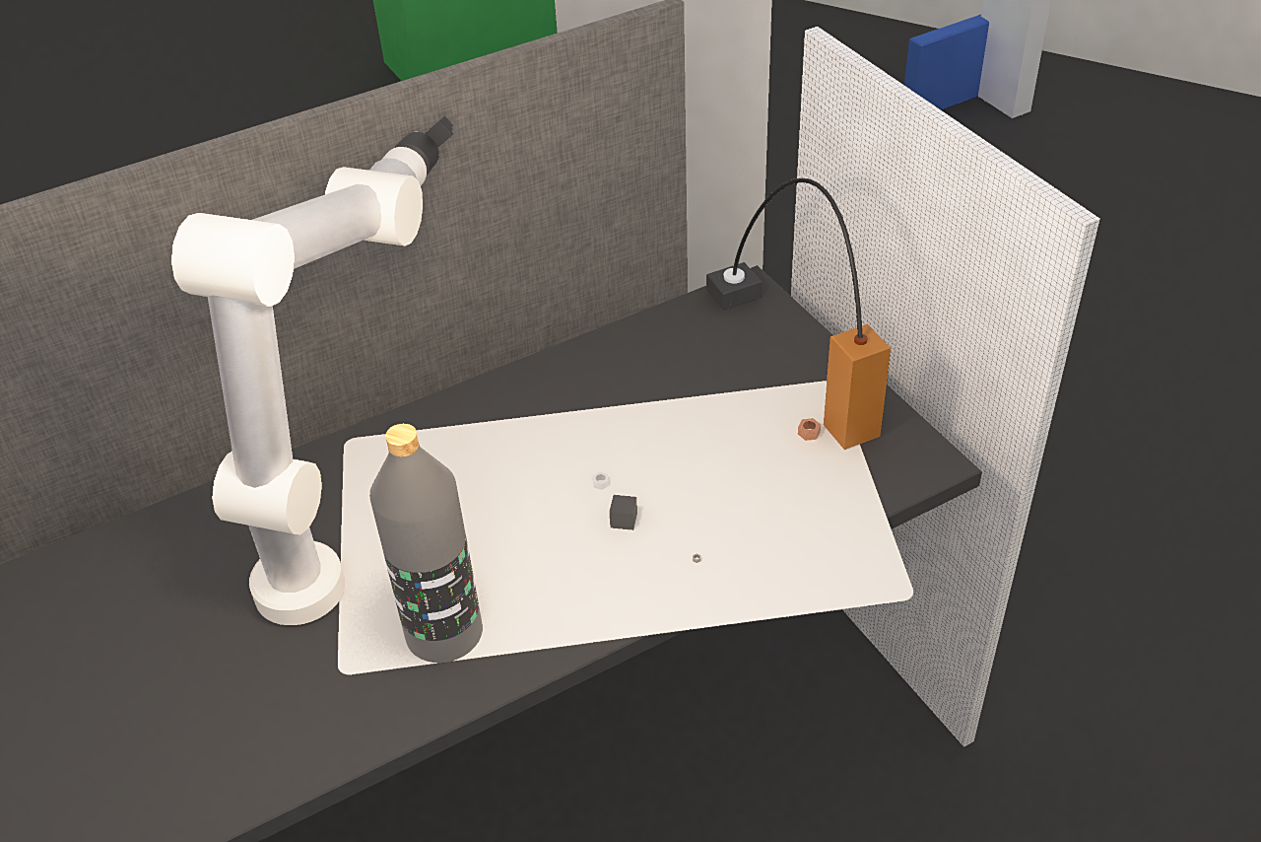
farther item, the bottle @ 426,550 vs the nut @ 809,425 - The nut
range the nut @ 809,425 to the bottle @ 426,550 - 1.9 ft
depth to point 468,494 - 5.5 ft
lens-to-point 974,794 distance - 6.9 ft
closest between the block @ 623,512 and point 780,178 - The block @ 623,512
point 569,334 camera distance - 7.2 ft
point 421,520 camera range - 4.4 ft
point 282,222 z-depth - 4.5 ft
